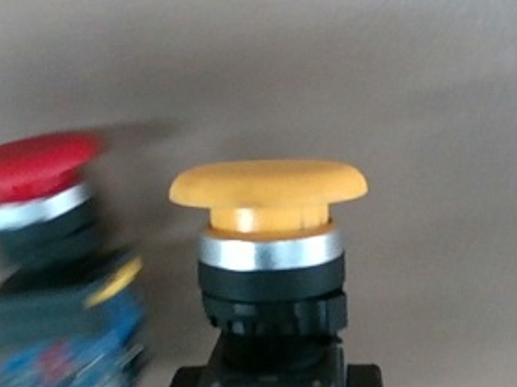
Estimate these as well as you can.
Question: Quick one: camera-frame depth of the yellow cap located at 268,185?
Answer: The yellow cap located at 268,185 sits 13.6 centimetres from the camera.

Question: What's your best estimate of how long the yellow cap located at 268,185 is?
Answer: Tip to tip, the yellow cap located at 268,185 measures about 3.8 centimetres.

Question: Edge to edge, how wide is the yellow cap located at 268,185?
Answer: A gripper closing on the yellow cap located at 268,185 needs an opening of about 1.6 centimetres.

